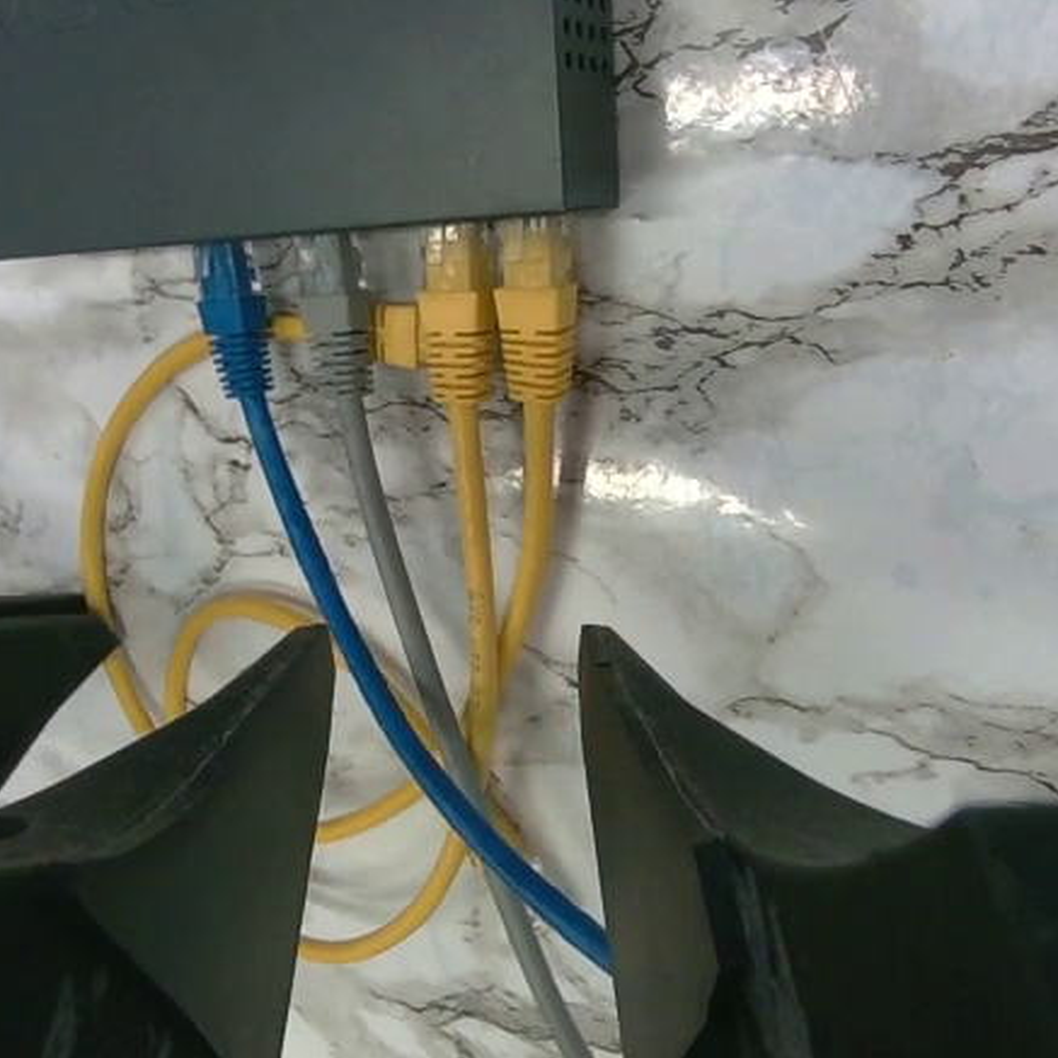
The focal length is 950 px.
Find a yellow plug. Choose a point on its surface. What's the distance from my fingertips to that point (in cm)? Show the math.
Where the fingertips would meet: pixel (452, 649), depth ≈ 14.9 cm
Yellow plug: pixel (536, 306), depth ≈ 17.1 cm
Forward = object depth - fingertip depth = 17.1 - 14.9 = 2.2 cm
Right of the fingertips ≈ 1.4 cm
Down from the fingertips ≈ -5.9 cm
Distance = √(forward² + right² + down²) = √(2.2² + 1.4² + (-5.9)²) = 6.5 cm
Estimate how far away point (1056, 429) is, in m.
0.153
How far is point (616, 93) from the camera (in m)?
0.169
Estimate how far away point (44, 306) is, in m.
0.262
